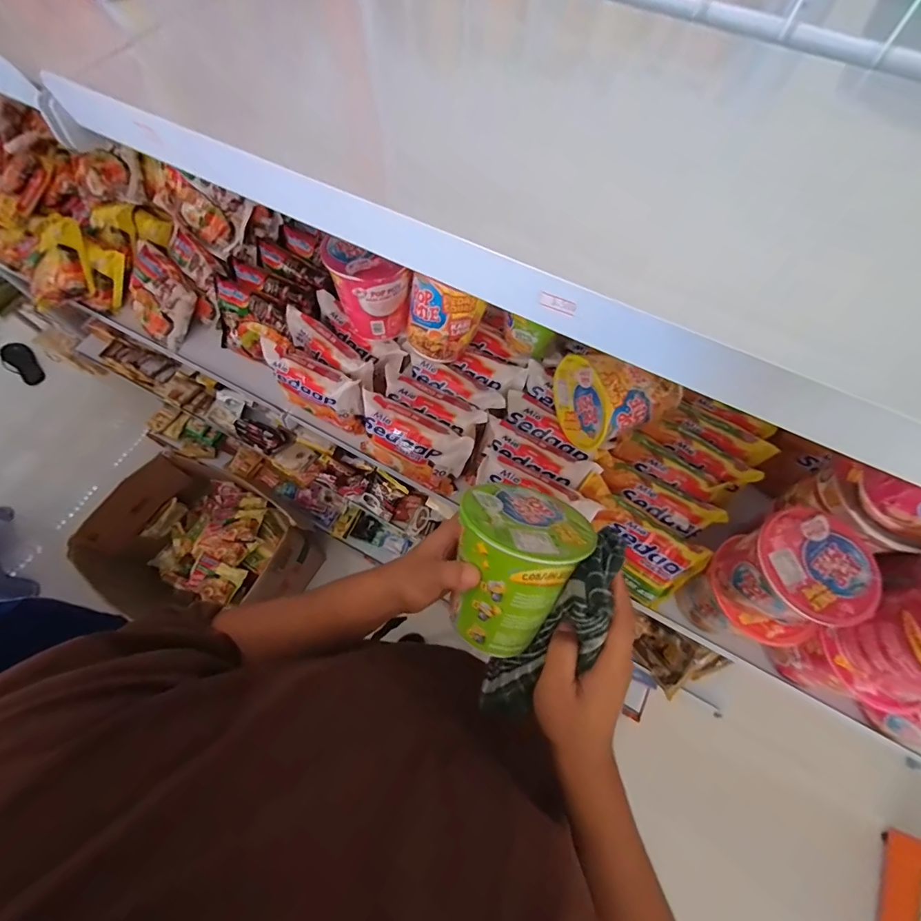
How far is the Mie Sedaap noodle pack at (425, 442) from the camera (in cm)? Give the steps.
Edges: (362, 398), (472, 451)
True size ≈ 15.3 cm
Size in pixels = sqrt((472 - 362)^2 + (451 - 398)^2) = 122 px
Focal length ≈ 430 px
Depth = focal length * true size / size in pixels = 430 * 15.3 / 122 = 53.9 cm
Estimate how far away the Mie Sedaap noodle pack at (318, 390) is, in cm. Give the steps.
Edges: (260, 337), (361, 433)
True size ≈ 18.7 cm
Size in pixels = sqrt((361 - 260)^2 + (433 - 337)^2) = 139 px
Depth = focal length * true size / size in pixels = 430 * 18.7 / 139 = 57.8 cm
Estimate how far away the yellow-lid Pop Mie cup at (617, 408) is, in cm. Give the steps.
Edges: (552, 398), (681, 398)
True size ≈ 14.6 cm
Size in pixels = 681 - 552 = 129 px
Depth = focal length * true size / size in pixels = 430 * 14.6 / 129 = 48.7 cm
